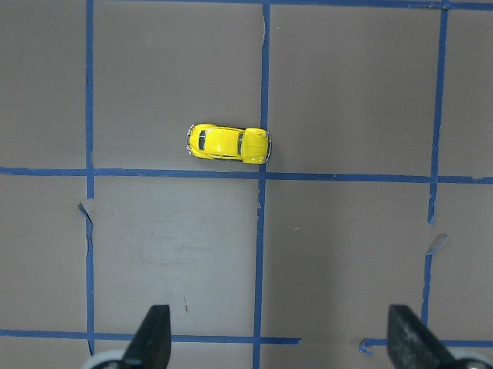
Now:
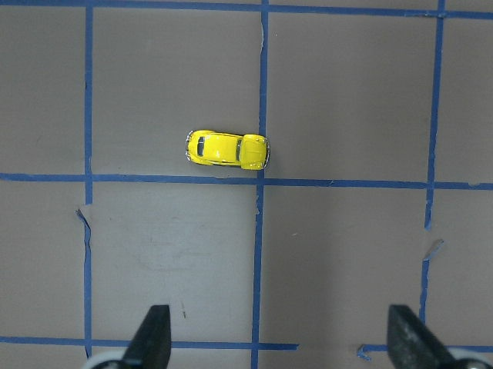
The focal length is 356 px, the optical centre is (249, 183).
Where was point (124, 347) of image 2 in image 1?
[125, 344]
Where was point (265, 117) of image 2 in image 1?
[267, 110]
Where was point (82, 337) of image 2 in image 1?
[85, 330]
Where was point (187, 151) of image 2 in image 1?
[188, 145]
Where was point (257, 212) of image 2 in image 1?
[259, 206]
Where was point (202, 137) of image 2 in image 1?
[203, 131]
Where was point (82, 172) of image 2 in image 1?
[84, 166]
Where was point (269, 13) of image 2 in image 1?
[271, 5]
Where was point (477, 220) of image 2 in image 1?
[480, 214]
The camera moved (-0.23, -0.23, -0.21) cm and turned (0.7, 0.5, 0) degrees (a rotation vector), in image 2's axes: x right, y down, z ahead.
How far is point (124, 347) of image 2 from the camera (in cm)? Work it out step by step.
Match in image 1: (125, 344)
Lens distortion: small
Without the rotation = (125, 344) rotated by (-0.7, -0.5, 0) degrees = (121, 350)
Disparity in x = 121 - 124 = -3 px, too small to triangulate
Depth ≈ 51.7 cm
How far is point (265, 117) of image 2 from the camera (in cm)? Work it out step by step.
Match in image 1: (267, 110)
Lens distortion: small
Without the rotation = (267, 110) rotated by (-0.7, -0.5, 0) degrees = (264, 115)
Disparity in y = 115 - 117 = -2 px, too small to triangulate
Depth ≈ 50.1 cm
